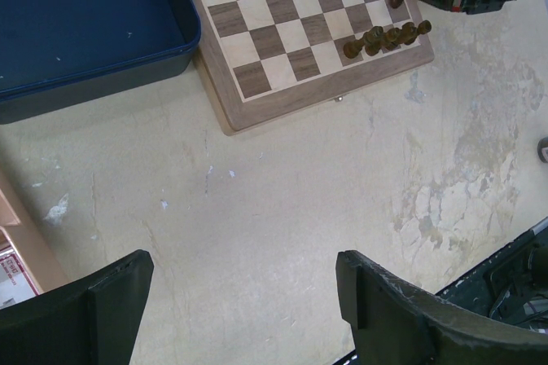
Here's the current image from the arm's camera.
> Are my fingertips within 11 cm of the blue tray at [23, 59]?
Nope
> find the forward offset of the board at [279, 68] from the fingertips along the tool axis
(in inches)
9.6 in
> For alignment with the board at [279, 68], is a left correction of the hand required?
Nope
